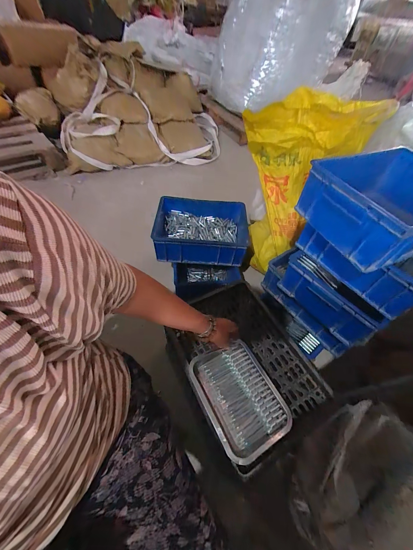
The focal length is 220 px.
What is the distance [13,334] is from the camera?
17.6cm

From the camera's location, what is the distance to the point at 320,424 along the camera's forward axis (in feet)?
2.223

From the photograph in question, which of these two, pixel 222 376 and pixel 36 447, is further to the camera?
pixel 222 376

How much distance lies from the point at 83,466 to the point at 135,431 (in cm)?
8.4

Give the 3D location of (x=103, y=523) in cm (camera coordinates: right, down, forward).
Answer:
(-14.9, 36.0, 31.7)

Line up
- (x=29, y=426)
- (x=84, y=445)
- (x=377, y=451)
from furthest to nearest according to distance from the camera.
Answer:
(x=377, y=451)
(x=84, y=445)
(x=29, y=426)

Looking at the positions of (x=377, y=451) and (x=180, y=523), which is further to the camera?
(x=377, y=451)

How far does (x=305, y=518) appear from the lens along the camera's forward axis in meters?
0.612

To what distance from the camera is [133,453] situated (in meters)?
0.354

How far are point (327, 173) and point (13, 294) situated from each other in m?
0.554

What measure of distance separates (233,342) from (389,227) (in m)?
0.468

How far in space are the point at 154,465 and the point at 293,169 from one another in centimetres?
94.3

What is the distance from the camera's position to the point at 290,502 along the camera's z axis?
2.175 ft

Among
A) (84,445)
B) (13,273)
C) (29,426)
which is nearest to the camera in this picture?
(13,273)

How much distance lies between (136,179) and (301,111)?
1.327 meters

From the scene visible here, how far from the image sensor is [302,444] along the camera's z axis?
67.1cm

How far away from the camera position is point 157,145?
5.860 ft

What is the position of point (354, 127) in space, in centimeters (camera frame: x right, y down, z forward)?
(45.0, -45.0, 66.6)

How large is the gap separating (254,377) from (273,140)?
760mm

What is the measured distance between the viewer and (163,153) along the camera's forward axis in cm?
178.3

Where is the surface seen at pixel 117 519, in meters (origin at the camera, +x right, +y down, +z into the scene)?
(-0.129, 0.354, 0.317)

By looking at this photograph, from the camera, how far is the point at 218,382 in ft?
1.990

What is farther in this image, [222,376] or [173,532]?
[222,376]
